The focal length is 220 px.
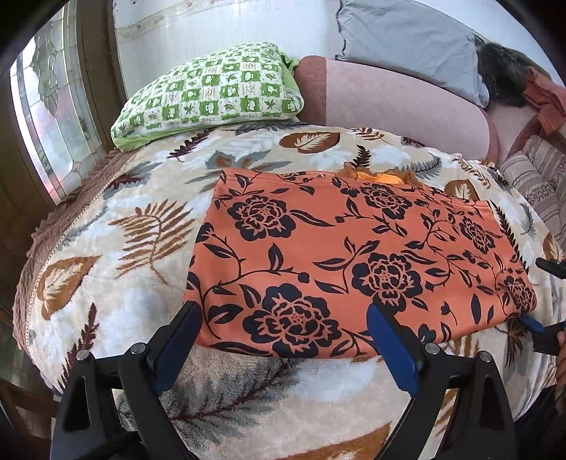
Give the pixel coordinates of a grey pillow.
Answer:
(407,42)

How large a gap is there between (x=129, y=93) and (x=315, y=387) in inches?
51.05

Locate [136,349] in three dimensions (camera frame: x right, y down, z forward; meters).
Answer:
(-0.059, 0.043, 0.066)

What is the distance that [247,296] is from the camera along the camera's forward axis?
0.184 metres

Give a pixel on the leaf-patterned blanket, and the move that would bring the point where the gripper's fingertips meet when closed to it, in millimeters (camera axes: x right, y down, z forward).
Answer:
[142, 283], offset (-149, 9, 64)

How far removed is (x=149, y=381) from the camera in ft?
0.171

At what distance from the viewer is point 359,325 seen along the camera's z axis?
0.546 ft

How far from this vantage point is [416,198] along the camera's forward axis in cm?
28.9

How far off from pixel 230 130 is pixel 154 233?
1.106 feet

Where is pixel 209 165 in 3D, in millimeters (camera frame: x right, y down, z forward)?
(-138, -147, 377)

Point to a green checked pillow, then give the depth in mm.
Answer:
[212, 92], 402 mm

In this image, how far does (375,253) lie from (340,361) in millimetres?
117

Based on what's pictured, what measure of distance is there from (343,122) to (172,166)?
0.483m

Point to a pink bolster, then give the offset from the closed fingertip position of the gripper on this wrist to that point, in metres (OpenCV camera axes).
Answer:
(389,103), offset (0.322, -0.452, 0.358)

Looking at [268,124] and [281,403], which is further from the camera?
[268,124]

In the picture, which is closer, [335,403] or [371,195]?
[335,403]

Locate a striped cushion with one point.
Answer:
(538,177)

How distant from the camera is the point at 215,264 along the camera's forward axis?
19.5cm

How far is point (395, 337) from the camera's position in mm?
77

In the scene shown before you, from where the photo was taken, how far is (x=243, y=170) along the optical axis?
0.980ft

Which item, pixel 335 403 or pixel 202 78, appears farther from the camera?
pixel 202 78

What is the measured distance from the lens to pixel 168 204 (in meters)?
0.303

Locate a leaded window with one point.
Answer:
[46, 124]
